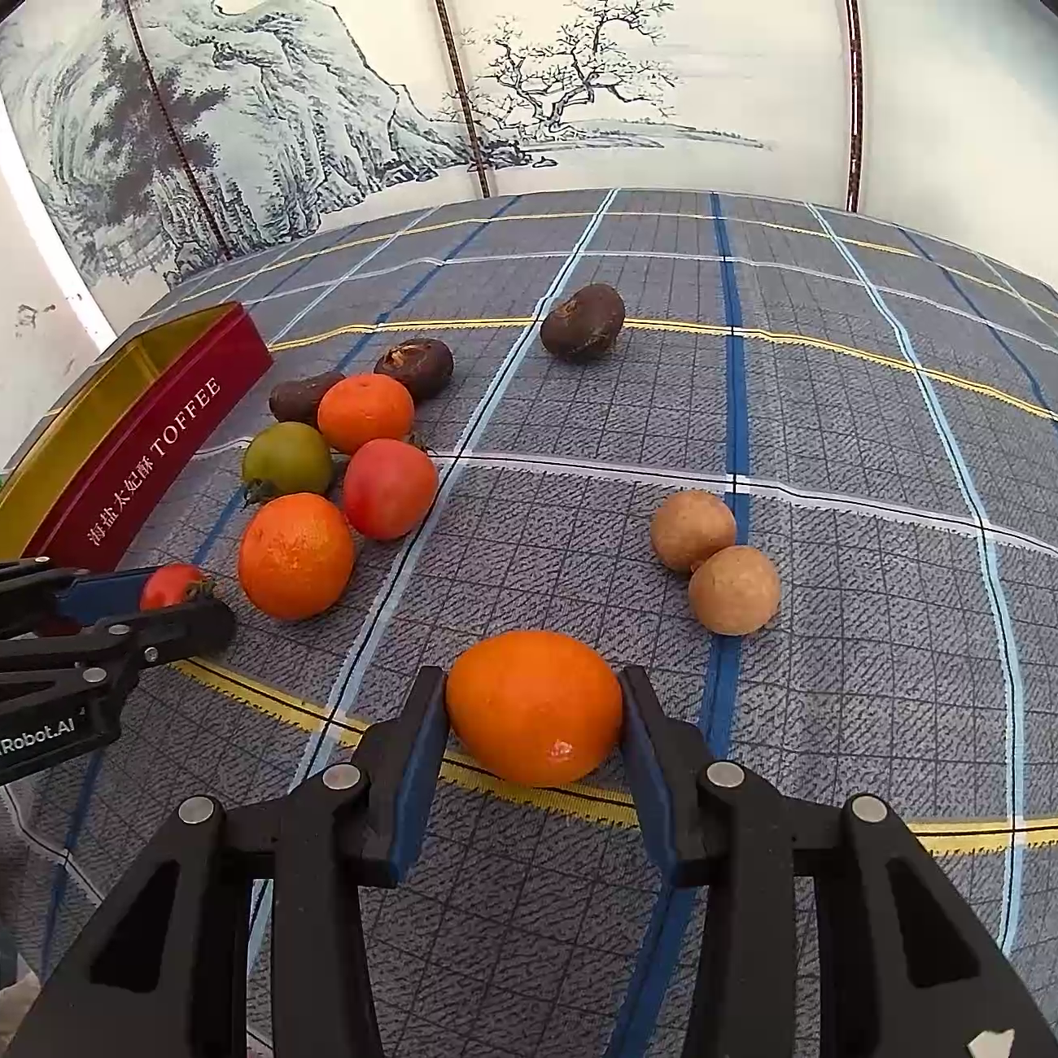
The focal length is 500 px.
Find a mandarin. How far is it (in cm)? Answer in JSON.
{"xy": [534, 705], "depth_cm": 9.7}
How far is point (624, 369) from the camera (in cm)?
21.0
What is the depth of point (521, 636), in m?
0.109
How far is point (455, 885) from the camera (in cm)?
10.2
